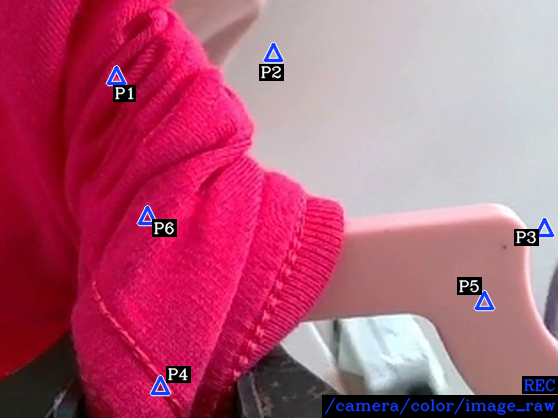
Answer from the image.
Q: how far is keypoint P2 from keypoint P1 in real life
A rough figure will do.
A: about 56 cm
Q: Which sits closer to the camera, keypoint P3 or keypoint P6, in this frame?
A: keypoint P6
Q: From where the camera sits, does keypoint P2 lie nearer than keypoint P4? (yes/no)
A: no
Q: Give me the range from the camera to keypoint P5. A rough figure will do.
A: about 14 cm
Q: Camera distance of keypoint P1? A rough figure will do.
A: about 11 cm
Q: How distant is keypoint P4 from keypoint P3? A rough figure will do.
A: about 61 cm
